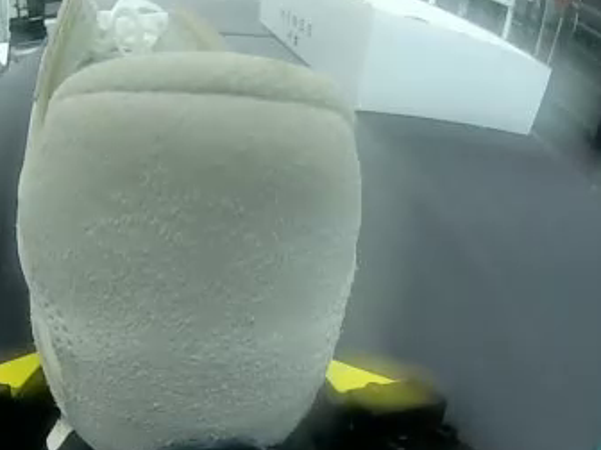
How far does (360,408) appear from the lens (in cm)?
7.9

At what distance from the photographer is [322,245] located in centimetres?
6.8

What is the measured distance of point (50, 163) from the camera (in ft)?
0.17

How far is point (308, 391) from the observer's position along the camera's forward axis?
0.08 m

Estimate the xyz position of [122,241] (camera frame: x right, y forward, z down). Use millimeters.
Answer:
(-28, 56, 3)

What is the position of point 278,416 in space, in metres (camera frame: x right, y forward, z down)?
(-0.003, 0.078, 0.043)

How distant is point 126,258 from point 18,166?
204 mm

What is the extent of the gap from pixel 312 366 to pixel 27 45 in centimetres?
245.5

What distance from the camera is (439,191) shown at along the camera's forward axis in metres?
0.26

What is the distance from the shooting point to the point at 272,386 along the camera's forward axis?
74 millimetres

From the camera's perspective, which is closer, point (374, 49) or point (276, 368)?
point (276, 368)

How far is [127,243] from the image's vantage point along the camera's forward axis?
5.6cm

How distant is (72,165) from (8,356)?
11.0 cm

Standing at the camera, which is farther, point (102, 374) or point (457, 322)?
point (457, 322)

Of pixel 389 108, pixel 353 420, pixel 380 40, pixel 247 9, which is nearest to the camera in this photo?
pixel 353 420

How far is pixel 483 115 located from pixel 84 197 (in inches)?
17.43

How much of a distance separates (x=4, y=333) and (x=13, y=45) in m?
2.35

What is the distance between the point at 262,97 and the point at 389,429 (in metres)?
0.07

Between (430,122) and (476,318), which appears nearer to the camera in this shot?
(476,318)

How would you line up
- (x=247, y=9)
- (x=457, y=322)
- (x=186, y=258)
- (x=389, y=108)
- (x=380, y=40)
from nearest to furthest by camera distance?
(x=186, y=258) < (x=457, y=322) < (x=380, y=40) < (x=389, y=108) < (x=247, y=9)

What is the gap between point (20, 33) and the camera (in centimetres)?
155.4

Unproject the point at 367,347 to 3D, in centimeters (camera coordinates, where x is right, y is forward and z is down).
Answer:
(3.1, 15.4, 5.1)

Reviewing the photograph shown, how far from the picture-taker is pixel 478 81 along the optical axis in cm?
35.9
